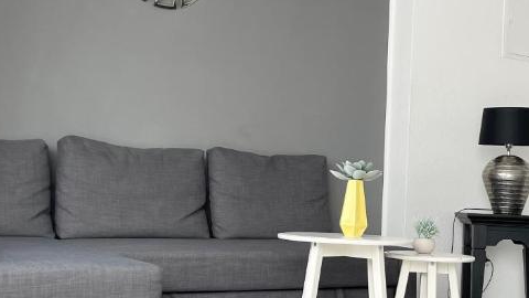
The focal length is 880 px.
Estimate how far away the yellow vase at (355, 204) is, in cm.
328.3
